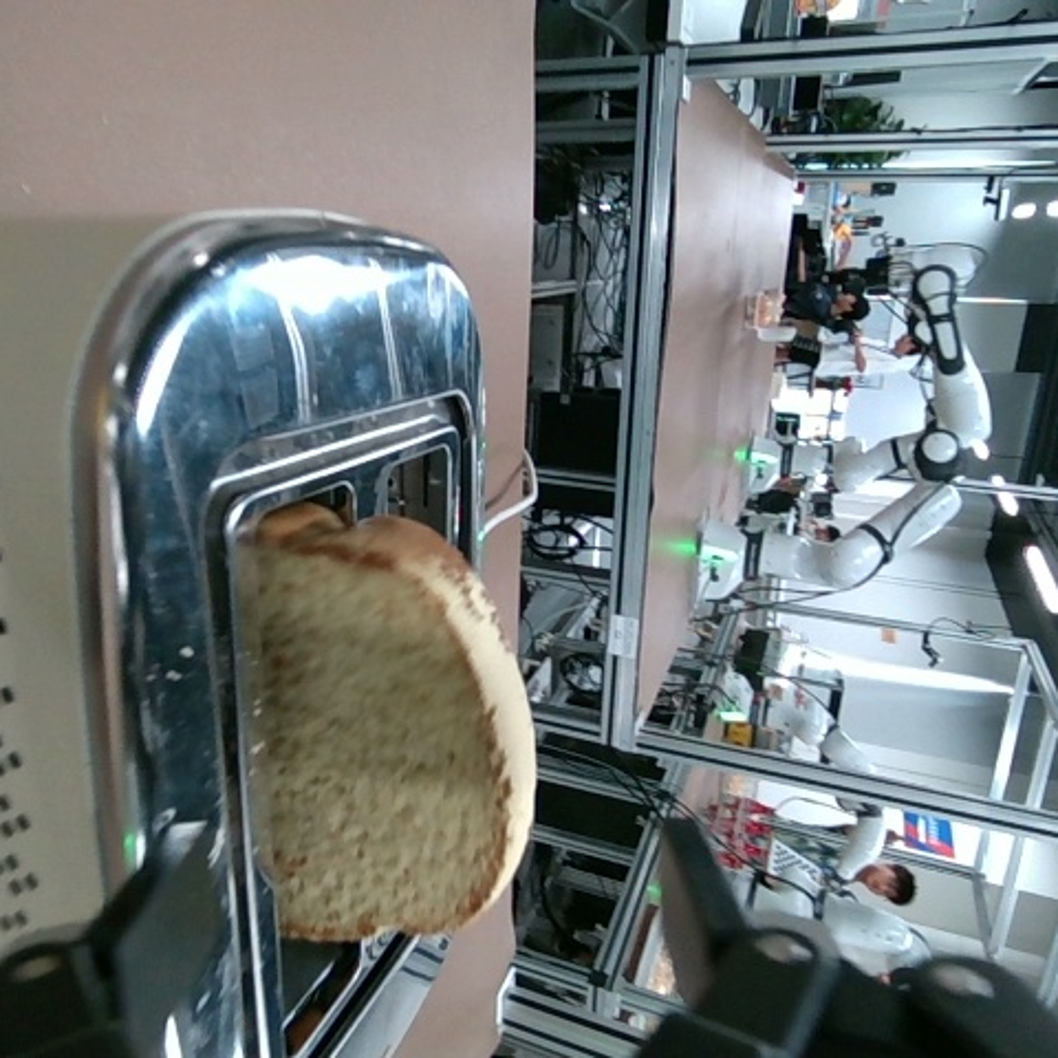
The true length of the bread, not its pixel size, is 3.8in.
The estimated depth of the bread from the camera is 7.2in.
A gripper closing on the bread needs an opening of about 2.3in.
